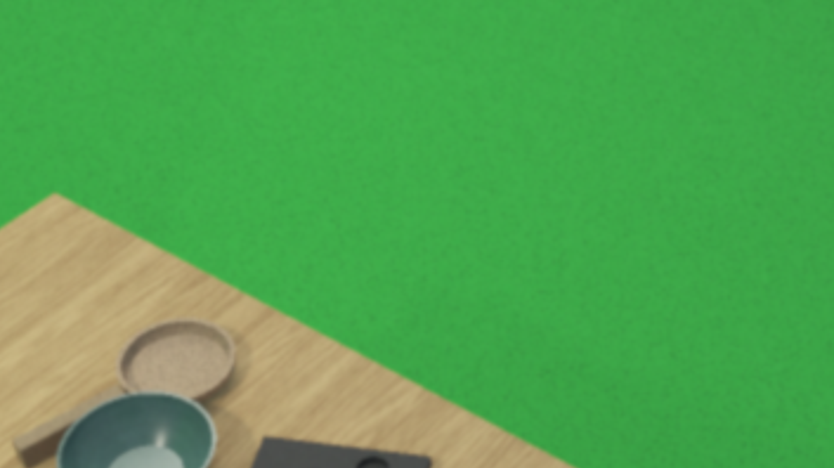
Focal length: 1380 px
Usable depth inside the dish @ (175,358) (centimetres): 1
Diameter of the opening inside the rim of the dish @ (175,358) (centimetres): 7
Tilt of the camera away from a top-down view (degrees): 50
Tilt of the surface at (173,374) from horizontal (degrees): 0
